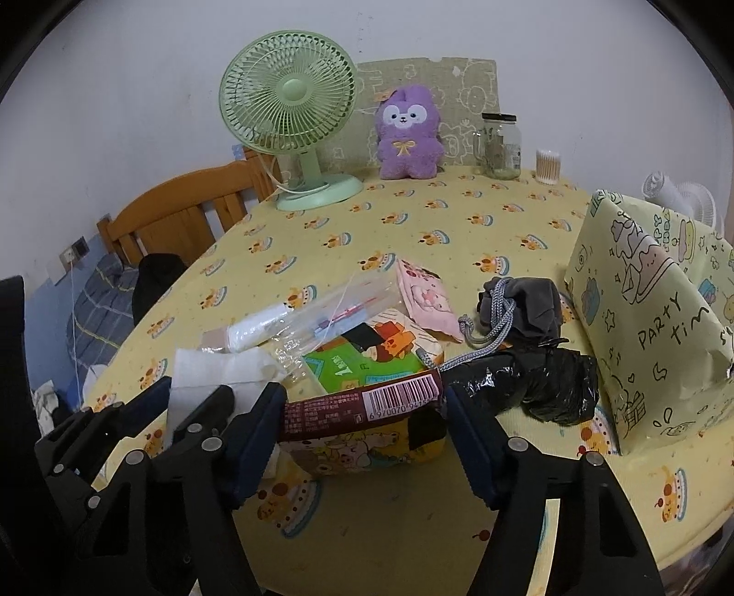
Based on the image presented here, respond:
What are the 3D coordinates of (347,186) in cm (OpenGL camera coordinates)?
(-3.2, 24.3, -49.2)

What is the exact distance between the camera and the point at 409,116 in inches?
17.98

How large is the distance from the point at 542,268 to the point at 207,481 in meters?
0.297

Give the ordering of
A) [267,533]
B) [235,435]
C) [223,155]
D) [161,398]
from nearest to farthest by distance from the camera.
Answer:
[235,435]
[267,533]
[161,398]
[223,155]

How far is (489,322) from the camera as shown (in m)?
0.172

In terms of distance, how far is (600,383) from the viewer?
0.448ft

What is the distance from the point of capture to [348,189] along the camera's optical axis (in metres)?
0.486

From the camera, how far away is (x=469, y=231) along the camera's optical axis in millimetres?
315

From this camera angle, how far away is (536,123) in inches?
18.04

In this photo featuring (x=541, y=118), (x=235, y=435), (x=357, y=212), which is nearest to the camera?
(x=235, y=435)

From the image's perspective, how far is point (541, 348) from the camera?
0.130 metres

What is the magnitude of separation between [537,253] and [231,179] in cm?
73.9

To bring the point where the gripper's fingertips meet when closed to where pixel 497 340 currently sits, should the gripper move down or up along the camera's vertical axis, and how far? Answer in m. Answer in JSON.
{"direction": "up", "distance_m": 0.022}

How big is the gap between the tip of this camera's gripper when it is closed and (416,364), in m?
0.038

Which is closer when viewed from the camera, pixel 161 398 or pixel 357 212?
pixel 161 398

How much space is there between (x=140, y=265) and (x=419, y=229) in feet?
2.549

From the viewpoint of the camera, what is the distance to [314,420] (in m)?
0.107

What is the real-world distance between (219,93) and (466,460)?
486 mm

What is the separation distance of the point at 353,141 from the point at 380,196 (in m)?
0.254

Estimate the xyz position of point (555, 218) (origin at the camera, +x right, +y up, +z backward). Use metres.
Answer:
(0.272, 0.139, -0.320)

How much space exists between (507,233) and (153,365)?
0.417 m

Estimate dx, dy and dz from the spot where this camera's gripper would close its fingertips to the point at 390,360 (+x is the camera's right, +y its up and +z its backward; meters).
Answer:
(0.013, 0.011, -0.030)

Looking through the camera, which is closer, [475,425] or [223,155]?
[475,425]

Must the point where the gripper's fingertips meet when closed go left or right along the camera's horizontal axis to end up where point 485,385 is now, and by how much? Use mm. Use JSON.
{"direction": "right", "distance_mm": 57}

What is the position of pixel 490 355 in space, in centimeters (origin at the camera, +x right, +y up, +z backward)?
(6.6, -2.1, -13.8)

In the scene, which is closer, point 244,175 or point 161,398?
point 161,398

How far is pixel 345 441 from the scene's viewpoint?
0.354ft
